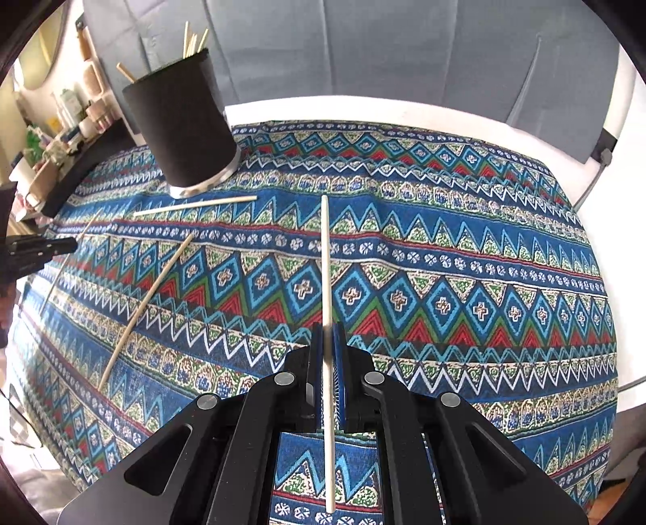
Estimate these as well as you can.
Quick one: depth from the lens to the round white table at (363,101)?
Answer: 374 millimetres
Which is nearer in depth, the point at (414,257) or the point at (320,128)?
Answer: The point at (414,257)
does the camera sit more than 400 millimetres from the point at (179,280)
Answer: No
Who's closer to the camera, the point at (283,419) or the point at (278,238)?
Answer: The point at (283,419)
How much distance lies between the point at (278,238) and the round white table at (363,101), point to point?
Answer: 339 millimetres
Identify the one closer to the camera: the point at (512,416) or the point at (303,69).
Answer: The point at (512,416)
